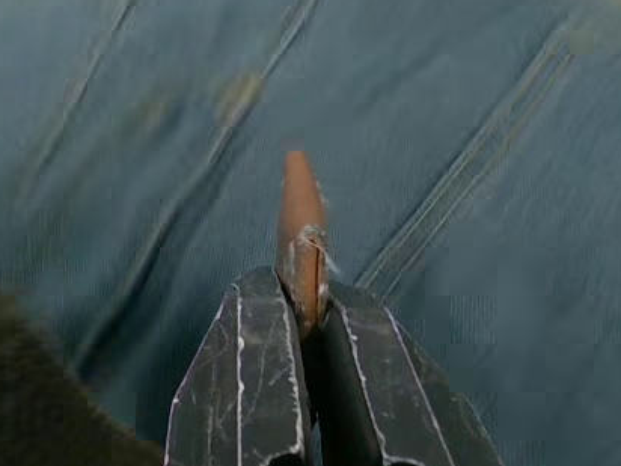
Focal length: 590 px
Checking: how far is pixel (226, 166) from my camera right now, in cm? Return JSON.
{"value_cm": 19.2}
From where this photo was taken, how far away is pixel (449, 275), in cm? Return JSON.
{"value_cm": 16.4}
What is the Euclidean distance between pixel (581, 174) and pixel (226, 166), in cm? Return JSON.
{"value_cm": 10.6}
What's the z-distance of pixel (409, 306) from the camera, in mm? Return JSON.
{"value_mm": 160}
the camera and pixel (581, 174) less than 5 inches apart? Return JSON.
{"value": false}
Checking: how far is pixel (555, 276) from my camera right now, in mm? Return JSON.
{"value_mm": 159}
